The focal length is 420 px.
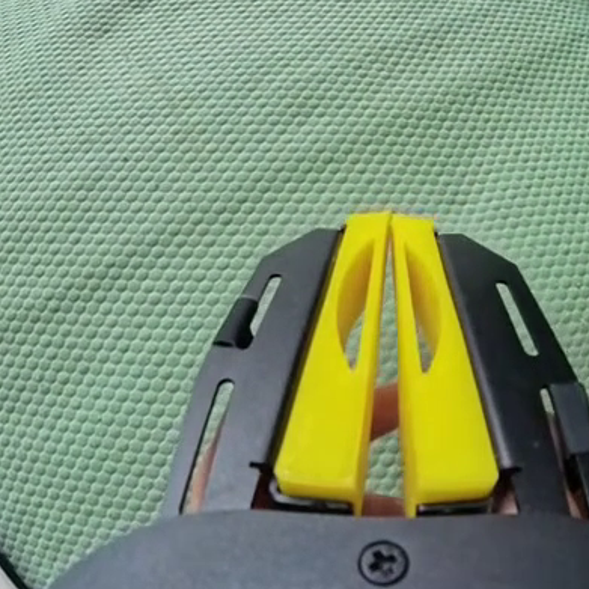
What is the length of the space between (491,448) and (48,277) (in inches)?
7.96

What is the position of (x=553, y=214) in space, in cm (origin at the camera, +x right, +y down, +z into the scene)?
(12.9, -3.9, 18.1)

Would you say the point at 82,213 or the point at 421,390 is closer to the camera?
the point at 421,390

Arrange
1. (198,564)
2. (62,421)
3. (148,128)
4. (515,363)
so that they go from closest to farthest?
1. (198,564)
2. (515,363)
3. (62,421)
4. (148,128)

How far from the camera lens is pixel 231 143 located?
20.3cm

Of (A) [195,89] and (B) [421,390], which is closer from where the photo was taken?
(B) [421,390]

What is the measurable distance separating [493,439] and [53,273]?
0.660 feet

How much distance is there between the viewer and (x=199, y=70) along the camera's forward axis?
0.215 metres

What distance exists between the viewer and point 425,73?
207mm

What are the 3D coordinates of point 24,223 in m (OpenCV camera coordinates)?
(-0.142, -0.032, 0.198)

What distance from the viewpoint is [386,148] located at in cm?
19.8

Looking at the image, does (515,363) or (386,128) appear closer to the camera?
(515,363)

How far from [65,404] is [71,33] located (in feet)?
0.724

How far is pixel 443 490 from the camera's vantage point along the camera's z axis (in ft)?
0.206

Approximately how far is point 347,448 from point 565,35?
0.290 m

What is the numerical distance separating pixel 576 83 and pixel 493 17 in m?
0.071

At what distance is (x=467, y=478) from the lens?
63 mm

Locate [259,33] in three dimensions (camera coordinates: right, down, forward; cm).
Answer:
(-2.7, -15.0, 21.9)

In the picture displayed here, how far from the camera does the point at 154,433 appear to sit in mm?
177

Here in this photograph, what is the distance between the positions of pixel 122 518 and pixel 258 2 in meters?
0.289

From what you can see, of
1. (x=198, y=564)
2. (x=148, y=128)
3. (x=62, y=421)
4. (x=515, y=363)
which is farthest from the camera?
(x=148, y=128)

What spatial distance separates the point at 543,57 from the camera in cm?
20.2

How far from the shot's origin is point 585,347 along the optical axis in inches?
6.62
